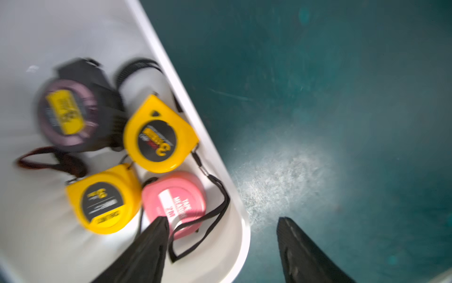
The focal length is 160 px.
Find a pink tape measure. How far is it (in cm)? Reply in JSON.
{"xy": [175, 196], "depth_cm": 15.2}
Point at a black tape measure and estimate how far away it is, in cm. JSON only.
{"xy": [82, 118], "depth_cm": 12.6}
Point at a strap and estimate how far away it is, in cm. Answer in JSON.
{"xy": [71, 165], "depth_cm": 15.1}
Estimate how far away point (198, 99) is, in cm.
16.4
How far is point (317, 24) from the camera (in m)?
0.16
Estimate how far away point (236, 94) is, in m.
0.16
